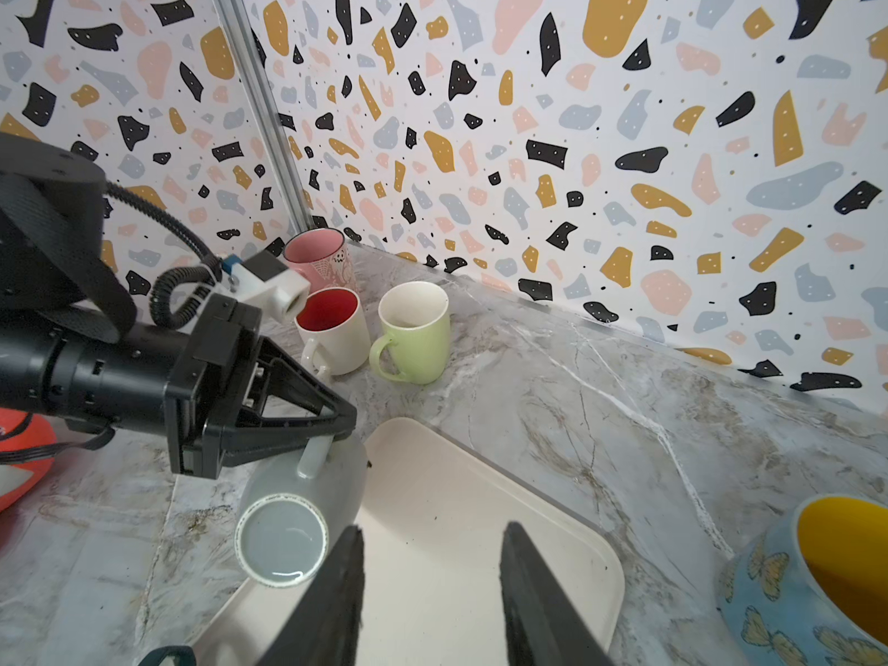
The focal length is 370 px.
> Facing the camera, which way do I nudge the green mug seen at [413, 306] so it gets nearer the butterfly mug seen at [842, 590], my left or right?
Left
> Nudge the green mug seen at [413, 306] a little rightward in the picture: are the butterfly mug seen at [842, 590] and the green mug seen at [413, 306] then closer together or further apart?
Closer together
